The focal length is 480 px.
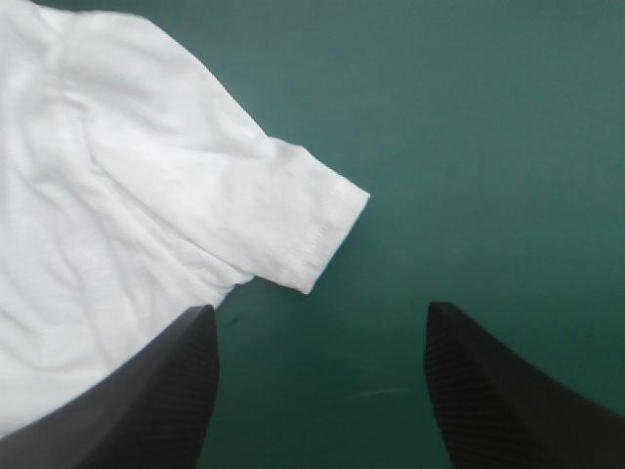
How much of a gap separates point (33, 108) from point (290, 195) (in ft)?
0.464

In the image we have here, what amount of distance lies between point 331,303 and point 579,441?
20.8cm

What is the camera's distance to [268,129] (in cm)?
26.4

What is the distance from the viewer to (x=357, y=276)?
0.269 meters

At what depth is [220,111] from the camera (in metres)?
0.259

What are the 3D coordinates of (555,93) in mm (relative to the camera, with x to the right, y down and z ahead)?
(135, -66, 269)

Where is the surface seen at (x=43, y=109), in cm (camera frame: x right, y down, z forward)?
(-13.9, -5.3, 25.3)

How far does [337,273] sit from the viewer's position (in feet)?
0.882

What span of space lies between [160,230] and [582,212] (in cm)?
23.2

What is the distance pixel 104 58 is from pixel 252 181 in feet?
0.324

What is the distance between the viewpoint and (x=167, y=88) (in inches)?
10.10

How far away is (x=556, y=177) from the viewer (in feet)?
0.890

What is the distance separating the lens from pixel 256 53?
263mm

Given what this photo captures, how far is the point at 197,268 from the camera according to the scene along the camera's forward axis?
255 millimetres

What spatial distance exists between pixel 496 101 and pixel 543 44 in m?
0.040

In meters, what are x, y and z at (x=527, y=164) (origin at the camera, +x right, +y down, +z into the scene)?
(0.120, -0.026, 0.270)

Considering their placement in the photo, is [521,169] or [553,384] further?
[521,169]

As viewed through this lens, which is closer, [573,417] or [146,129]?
[573,417]

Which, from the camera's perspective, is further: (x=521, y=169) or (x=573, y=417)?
(x=521, y=169)

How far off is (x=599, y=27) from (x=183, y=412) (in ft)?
0.952

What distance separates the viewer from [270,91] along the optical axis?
264mm
